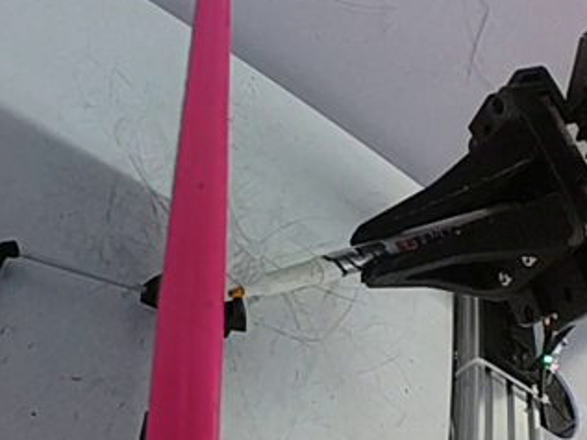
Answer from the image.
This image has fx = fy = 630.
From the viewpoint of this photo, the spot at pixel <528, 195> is 25cm away.
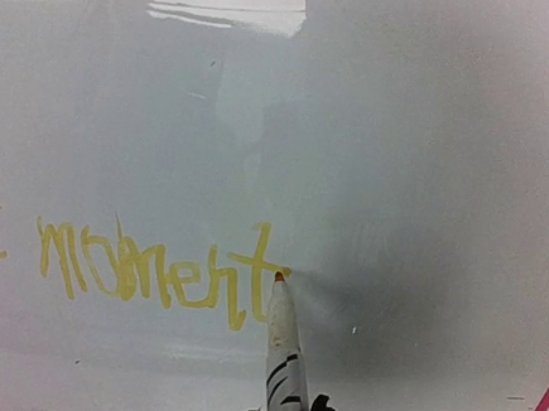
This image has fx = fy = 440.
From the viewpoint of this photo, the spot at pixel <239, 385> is 18cm away.
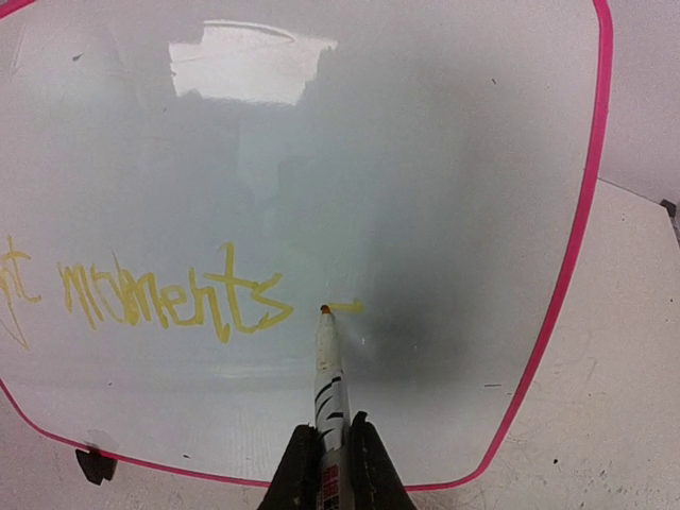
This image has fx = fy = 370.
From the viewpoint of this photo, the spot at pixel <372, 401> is 17cm away.
